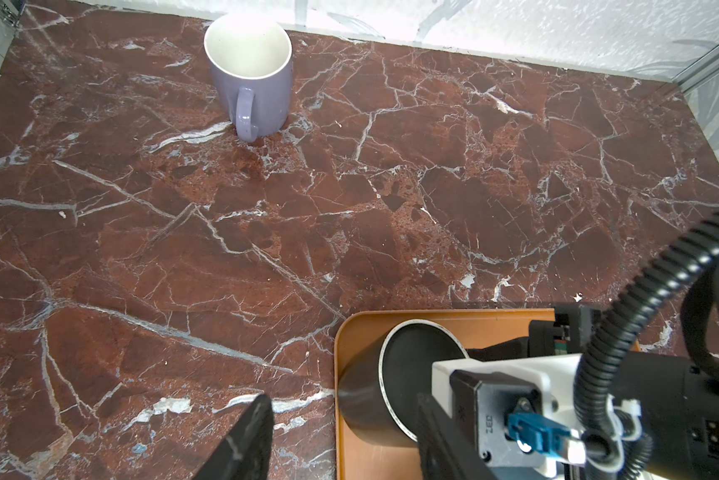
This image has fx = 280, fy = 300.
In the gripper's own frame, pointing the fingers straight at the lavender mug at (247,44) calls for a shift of 10.7 cm left and 14.0 cm up.
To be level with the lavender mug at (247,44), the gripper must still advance 32.6 cm.
